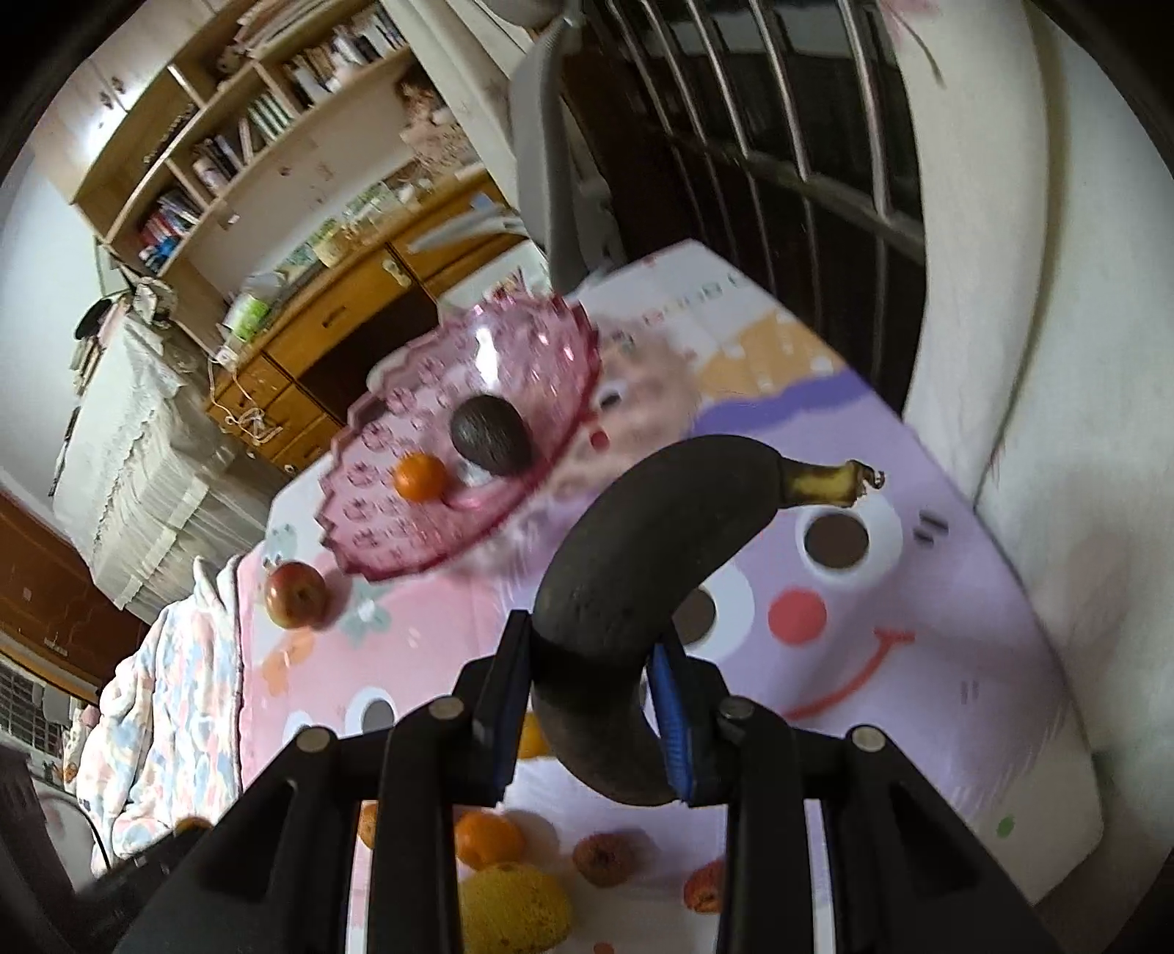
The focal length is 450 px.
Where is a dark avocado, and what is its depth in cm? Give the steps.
Location: (486, 428)
Edge pixels: (459, 452), (523, 421)
Apparent size = sqrt((523 - 459)^2 + (452 - 421)^2) = 71 px
Real size: about 5.6 cm
Distance = focal length * real size / apparent size = 450 * 5.6 / 71 = 35.5 cm
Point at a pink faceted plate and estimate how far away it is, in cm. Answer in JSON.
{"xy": [532, 352], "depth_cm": 38.3}
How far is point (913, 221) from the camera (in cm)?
24.5
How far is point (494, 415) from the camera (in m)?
0.33
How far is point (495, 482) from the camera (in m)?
0.36
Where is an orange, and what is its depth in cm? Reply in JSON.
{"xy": [422, 475], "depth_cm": 35.7}
